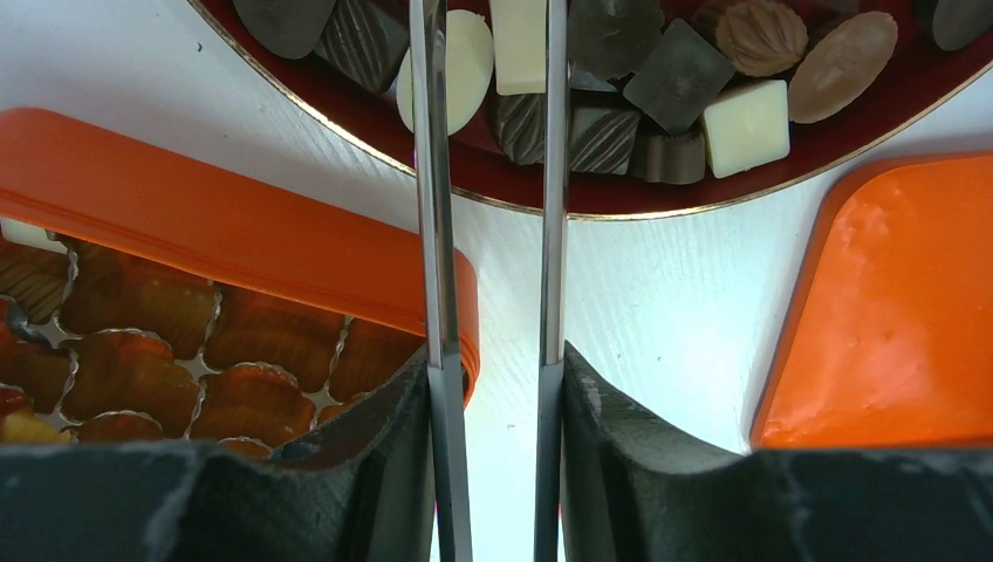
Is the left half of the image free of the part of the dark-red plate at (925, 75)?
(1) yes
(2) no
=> (1) yes
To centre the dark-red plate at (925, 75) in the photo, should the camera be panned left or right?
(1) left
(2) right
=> (2) right
